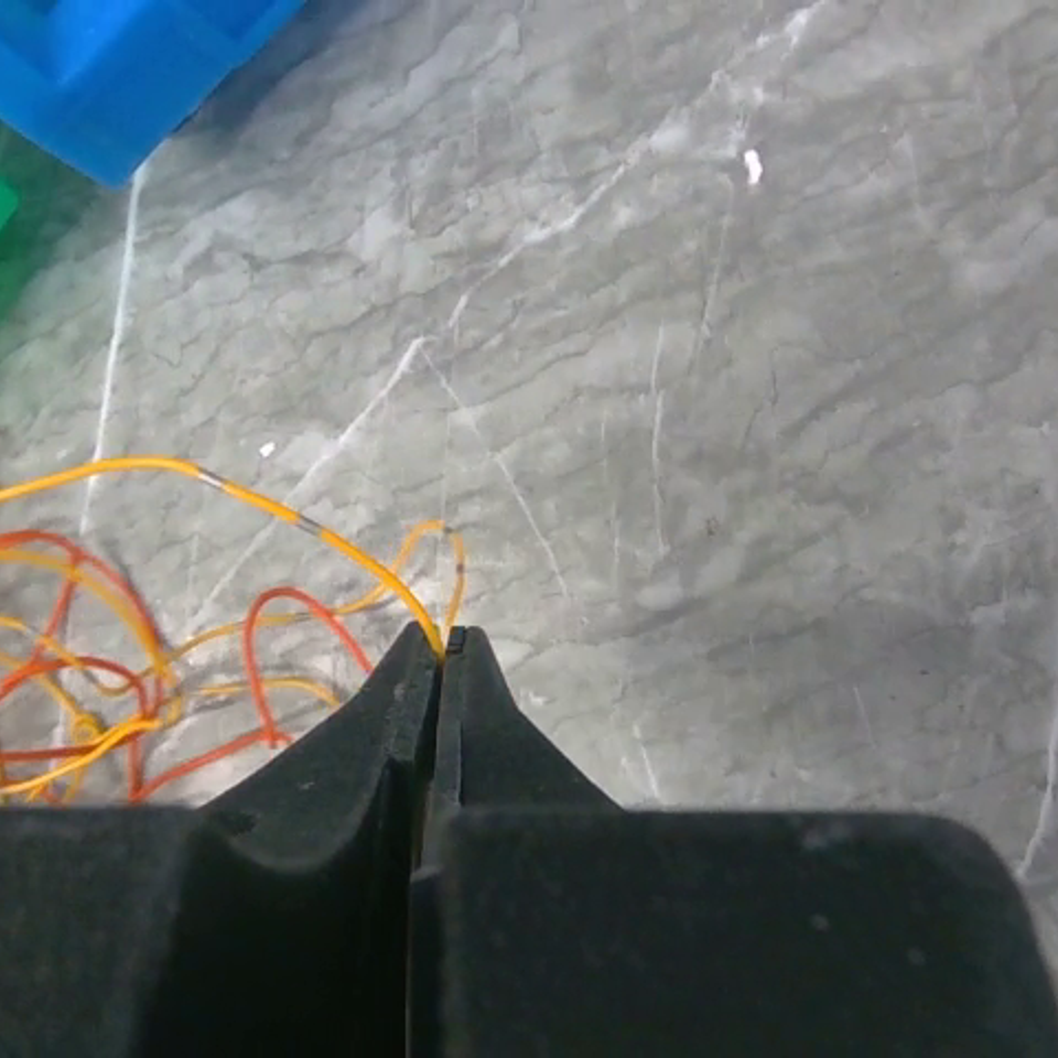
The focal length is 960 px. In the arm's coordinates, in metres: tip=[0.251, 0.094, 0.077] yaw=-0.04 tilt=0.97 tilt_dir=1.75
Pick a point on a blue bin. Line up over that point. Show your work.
Blue bin: pixel (89, 71)
Spot straight below the gripper: (546, 626)
Error right in the image ≈ -0.081 m
Error up in the image ≈ 0.112 m
Image right, in the arm's axes = (cos(yaw), sin(yaw)) = (cos(-0.04), sin(-0.04)) = (0.999, -0.040)
Image up, in the arm's axes = (-sin(yaw), cos(yaw)) = (0.040, 0.999)
Move = error right * image right + error up * image up = -0.081 * (0.999, -0.040) + 0.112 * (0.040, 0.999) = (-0.076, 0.115) m
Goal = tip + move = (0.251, 0.094) + (-0.076, 0.115) = (0.175, 0.209) m
Length of the move = sqrt((-0.076)^2 + 0.115^2) = 0.138 m
Lined up before the move (within 0.02 m)? 0.138 >= 0.02, so no
